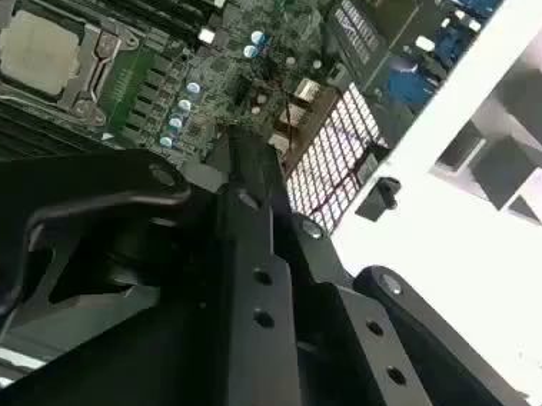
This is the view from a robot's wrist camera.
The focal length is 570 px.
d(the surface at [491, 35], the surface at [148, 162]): 12.8 centimeters
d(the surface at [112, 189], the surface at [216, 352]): 4.0 centimeters
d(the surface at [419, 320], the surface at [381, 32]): 16.2 centimeters
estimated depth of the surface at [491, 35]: 18.8 centimeters
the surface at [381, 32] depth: 24.5 centimeters
